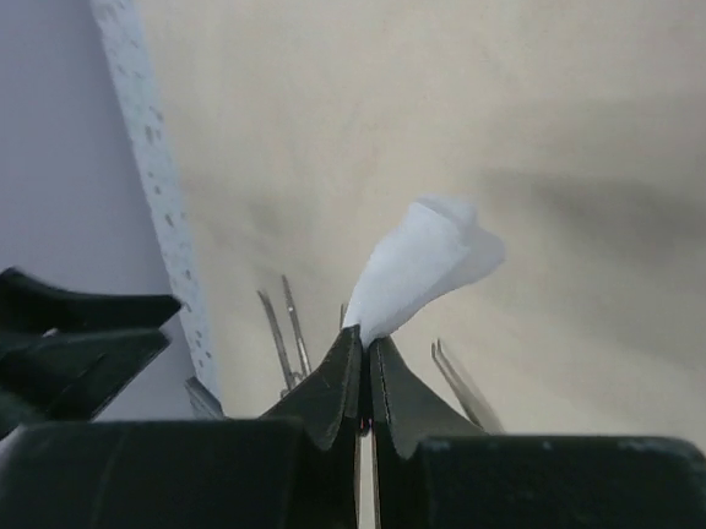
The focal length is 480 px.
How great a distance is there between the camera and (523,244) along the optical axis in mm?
204

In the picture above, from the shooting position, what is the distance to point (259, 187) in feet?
1.250

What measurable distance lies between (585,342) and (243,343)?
397mm

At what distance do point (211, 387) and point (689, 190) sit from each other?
0.658 m

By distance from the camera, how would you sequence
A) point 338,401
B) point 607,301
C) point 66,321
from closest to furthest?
1. point 338,401
2. point 607,301
3. point 66,321

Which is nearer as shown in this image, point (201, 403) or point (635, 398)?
point (635, 398)

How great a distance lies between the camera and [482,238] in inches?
5.61

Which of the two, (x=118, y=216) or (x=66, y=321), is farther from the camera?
(x=118, y=216)

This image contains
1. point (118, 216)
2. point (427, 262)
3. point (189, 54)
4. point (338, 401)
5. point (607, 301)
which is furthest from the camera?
point (118, 216)

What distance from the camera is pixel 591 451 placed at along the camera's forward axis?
0.031 meters

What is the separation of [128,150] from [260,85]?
16.30 inches

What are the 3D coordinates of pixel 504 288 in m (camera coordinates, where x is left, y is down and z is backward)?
(-0.070, 0.011, -0.220)

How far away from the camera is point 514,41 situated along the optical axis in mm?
180

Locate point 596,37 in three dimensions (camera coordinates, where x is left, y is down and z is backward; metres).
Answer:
(-0.080, -0.075, -0.158)

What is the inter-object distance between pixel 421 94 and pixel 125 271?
0.607 meters

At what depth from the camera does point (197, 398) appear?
76.0cm

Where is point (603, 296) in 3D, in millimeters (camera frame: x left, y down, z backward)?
(-98, 13, -183)

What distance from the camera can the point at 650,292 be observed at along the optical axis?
16.8cm

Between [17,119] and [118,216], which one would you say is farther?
[118,216]

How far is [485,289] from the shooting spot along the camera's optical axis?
0.230 metres

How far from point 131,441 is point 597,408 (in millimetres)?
211

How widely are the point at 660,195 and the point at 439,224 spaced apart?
0.081m

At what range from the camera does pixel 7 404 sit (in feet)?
0.907
